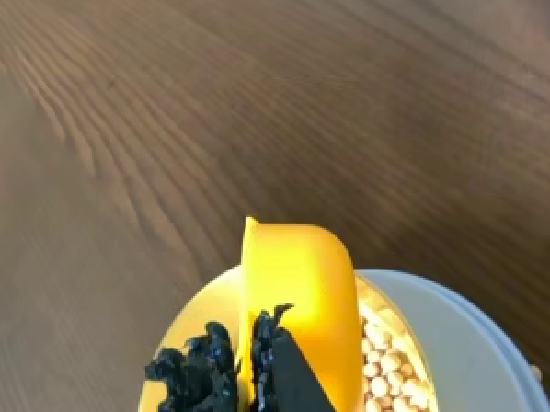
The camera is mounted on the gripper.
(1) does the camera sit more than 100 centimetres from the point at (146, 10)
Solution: No.
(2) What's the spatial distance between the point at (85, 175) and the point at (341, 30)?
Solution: 21.9 centimetres.
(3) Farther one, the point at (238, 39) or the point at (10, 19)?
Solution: The point at (10, 19).
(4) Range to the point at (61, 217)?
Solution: 44.2 centimetres.
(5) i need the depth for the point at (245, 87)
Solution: 40.4 centimetres.
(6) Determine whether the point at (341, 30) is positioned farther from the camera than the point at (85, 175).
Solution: No.
